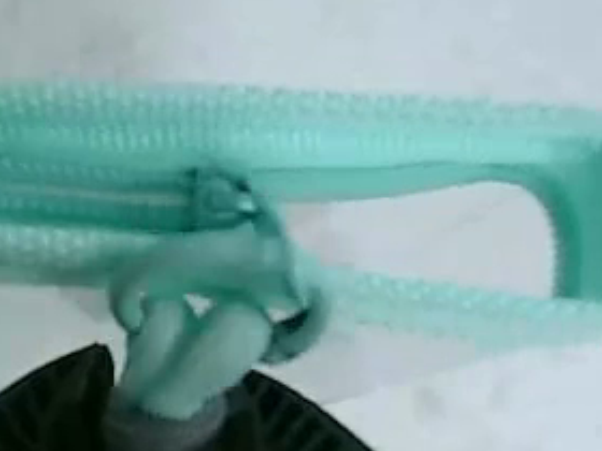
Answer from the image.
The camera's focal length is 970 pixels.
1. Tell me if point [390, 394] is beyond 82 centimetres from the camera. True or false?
False.
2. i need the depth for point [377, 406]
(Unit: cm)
33.1 centimetres.
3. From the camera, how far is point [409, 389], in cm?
33.6 centimetres.
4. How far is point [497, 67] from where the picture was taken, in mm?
371 millimetres.
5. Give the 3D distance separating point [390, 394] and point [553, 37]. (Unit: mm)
153 millimetres.
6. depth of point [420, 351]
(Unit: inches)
13.4 inches.
